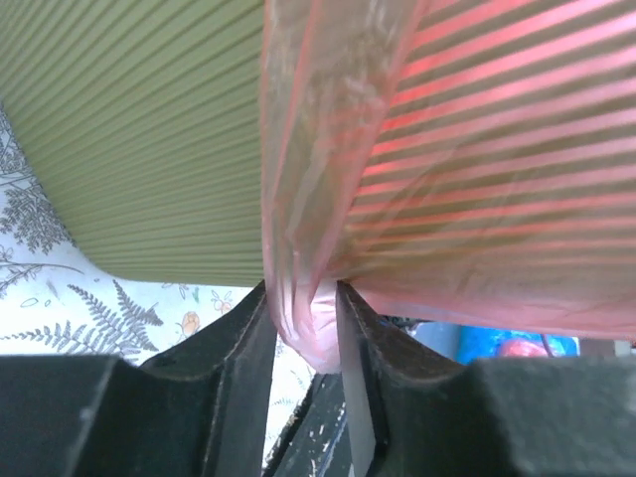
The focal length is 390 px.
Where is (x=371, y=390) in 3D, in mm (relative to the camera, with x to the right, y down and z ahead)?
(10, 24, 64)

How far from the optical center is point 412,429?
0.169ft

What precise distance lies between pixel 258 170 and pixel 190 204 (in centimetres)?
4.2

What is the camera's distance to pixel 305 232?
0.121m

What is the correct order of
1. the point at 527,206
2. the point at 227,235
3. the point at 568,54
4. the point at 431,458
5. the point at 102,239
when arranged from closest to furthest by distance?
the point at 431,458, the point at 568,54, the point at 527,206, the point at 227,235, the point at 102,239

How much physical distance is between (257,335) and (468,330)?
858 mm

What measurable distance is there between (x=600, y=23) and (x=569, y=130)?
21mm

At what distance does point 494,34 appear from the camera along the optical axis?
82 mm

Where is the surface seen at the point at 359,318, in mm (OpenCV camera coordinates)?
(13, 20, 102)

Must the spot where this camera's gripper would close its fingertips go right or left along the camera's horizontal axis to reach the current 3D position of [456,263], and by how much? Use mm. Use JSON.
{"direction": "right", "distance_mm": 47}

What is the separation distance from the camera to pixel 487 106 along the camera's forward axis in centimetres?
9.0

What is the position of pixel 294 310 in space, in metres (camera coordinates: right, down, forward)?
(-0.005, 0.023, 0.130)

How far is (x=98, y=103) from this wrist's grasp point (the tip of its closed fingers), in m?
0.115

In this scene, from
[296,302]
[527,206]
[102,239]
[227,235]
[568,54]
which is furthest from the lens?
[102,239]

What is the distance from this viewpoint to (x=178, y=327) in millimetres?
297

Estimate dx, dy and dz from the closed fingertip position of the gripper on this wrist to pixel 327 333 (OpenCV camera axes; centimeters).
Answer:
(0.8, 1.7, 0.0)

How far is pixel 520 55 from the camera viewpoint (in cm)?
8.3

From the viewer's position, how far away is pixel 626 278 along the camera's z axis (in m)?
0.103

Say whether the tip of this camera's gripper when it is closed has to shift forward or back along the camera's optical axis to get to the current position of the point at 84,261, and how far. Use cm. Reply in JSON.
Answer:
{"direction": "forward", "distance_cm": 9.7}

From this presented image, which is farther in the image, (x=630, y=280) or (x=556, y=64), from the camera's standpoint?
(x=630, y=280)

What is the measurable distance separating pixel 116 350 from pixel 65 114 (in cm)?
15.3

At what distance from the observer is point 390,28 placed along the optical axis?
8.6cm

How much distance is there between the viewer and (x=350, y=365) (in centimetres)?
9.2

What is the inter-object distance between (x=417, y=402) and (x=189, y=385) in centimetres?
2.7

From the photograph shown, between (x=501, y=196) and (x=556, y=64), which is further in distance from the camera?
(x=501, y=196)

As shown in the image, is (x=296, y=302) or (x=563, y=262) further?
(x=296, y=302)

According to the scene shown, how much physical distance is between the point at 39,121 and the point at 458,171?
0.204 metres
